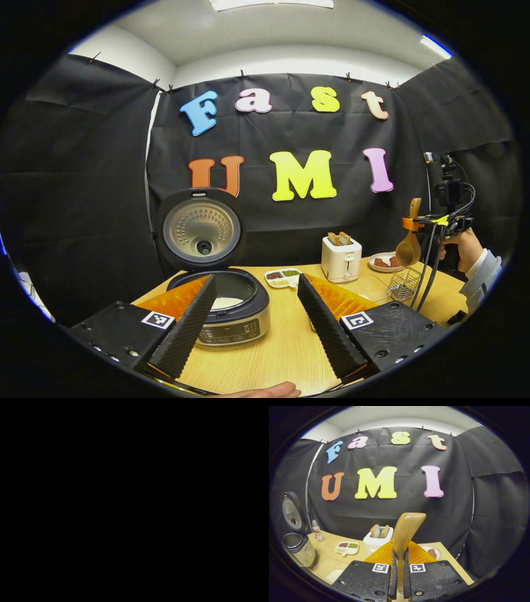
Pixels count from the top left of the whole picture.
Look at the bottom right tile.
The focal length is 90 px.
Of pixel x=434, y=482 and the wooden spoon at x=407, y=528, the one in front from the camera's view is the wooden spoon at x=407, y=528.
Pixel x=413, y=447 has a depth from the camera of 64.9 centimeters.
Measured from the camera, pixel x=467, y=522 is 63.4 centimeters away.
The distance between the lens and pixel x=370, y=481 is 67.3 centimeters.
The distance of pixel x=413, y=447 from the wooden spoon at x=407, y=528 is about 84.2 centimeters.
